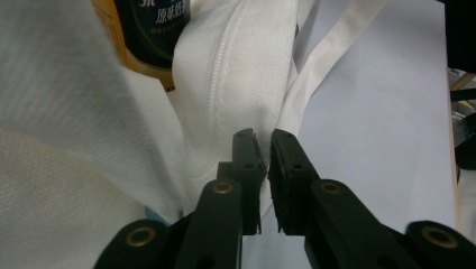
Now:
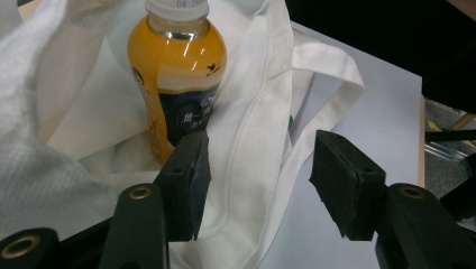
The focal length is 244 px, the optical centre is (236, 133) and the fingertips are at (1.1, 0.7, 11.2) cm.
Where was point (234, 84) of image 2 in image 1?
out of view
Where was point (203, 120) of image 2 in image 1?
[176, 17]
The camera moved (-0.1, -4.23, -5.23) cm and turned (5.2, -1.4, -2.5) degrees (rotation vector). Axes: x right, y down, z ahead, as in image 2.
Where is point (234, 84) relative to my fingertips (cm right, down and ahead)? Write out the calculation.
Same point in image 1: out of view, so can't triangulate
Depth ≈ 22.5 cm
Right of the camera = (x - centre x) * depth / focal length = (234 - 236) * 22.5 / 244 = -0.2 cm
Down from the camera = (y - centre y) * depth / focal length = (84 - 133) * 22.5 / 244 = -4.5 cm
From the fingertips = (right, down, depth) - fingertips = (-0.2, -4.5, 22.5) - (1.1, 0.7, 11.2) = (-1.3, -5.2, 11.3) cm
Between the fingers? no
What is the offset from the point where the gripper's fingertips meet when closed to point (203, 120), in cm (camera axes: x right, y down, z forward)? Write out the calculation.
Same point in image 1: (176, 17)
Lens distortion: small
With the camera's turn undone = (176, 17) rotated by (-5.2, 1.4, 2.5) degrees = (189, 41)
Disparity in y = 41 - 120 = -79 px
Pixels from centre = 41 - 133 = -92 px
Depth = (focal length * move down - pixels from centre * move ahead) / disparity = (244 * (-4.23) - (-92) * (-5.23)) / (-79) = (-1032.12 - 481.16) / (-79) = -1513.28 / (-79) = 19.2 cm
Right of the camera = (x - centre x) * depth / focal length = (203 - 236) * 19.2 / 244 = -2.6 cm
Down from the camera = (y - centre y) * depth / focal length = (120 - 133) * 19.2 / 244 = -1.0 cm
From the fingertips = (right, down, depth) - fingertips = (-2.6, -1.0, 19.2) - (1.1, 0.7, 11.2) = (-3.7, -1.7, 8.0) cm
Between the fingers? no
